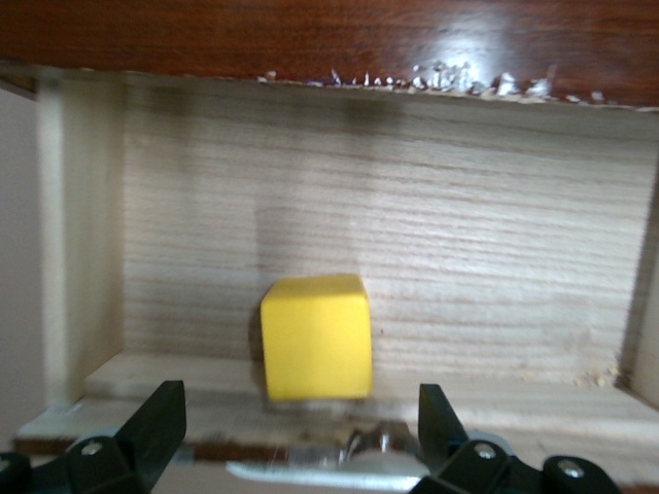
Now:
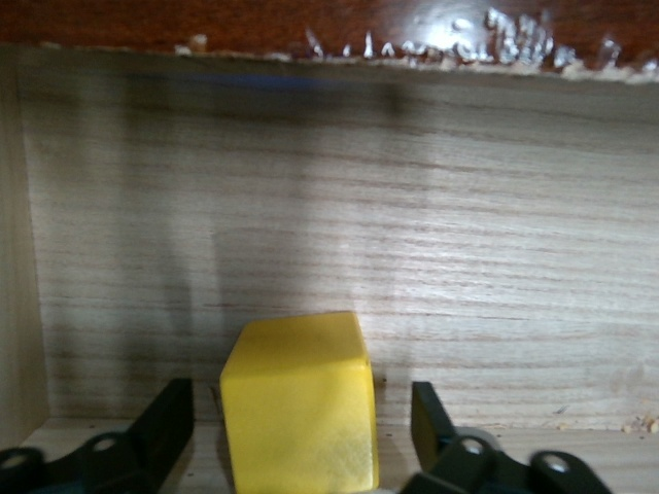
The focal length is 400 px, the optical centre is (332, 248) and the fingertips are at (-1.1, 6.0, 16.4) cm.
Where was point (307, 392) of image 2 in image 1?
[322, 316]
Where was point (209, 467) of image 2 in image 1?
[245, 384]
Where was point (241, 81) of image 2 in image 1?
[282, 99]
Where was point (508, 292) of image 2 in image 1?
[480, 264]
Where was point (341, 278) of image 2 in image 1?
[350, 248]
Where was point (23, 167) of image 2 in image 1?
[121, 157]
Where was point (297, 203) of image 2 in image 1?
[319, 189]
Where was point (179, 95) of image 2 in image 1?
[237, 108]
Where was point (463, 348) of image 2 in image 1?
[445, 308]
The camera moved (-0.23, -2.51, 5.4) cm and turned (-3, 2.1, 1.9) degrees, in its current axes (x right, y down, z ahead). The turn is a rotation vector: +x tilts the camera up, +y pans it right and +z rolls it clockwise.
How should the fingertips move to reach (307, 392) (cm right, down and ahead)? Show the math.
In image 1: (322, 316)
Lens distortion: small
Without the rotation = (322, 316) rotated by (3, -2.1, -1.9) degrees = (309, 295)
Disparity in y = 295 - 392 = -97 px
Pixels from centre = 295 - 248 = 47 px
Depth = (focal length * move down - pixels from centre * move ahead) / disparity = (400 * (-2.51) - 47 * 5.4) / (-97) = (-1004 - 253.8) / (-97) = -1257.8 / (-97) = 13.0 cm
Right of the camera = (x - centre x) * depth / focal length = (307 - 332) * 13.0 / 400 = -0.8 cm
Down from the camera = (y - centre y) * depth / focal length = (392 - 248) * 13.0 / 400 = 4.7 cm
Offset = (right, down, depth) - fingertips = (-0.8, 4.7, 13.0) - (-1.1, 6.0, 16.4) = (0.3, -1.3, -3.4) cm
Between the fingers? maybe
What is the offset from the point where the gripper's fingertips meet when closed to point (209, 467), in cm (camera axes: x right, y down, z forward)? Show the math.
In image 1: (245, 384)
Lens distortion: small
Without the rotation = (245, 384) rotated by (3, -2.1, -1.9) degrees = (235, 365)
Disparity in y = 365 - 467 = -102 px
Pixels from centre = 365 - 248 = 117 px
Depth = (focal length * move down - pixels from centre * move ahead) / disparity = (400 * (-2.51) - 117 * 5.4) / (-102) = (-1004 - 631.8) / (-102) = -1635.8 / (-102) = 16.0 cm
Right of the camera ≈ -5.0 cm
Down from the camera ≈ 8.9 cm
Offset = (right, down, depth) - fingertips = (-5.0, 8.9, 16.0) - (-1.1, 6.0, 16.4) = (-3.9, 2.9, -0.4) cm
Between the fingers? no
